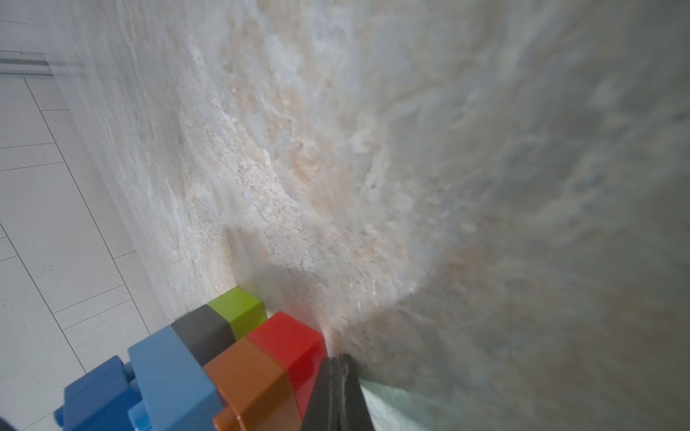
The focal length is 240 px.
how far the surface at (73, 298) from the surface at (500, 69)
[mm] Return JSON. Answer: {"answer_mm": 810}
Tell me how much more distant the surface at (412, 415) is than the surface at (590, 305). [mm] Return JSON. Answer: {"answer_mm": 40}
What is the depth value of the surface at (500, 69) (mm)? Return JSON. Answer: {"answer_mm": 38}
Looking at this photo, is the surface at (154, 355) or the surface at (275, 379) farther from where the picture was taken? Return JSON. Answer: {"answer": "surface at (154, 355)"}
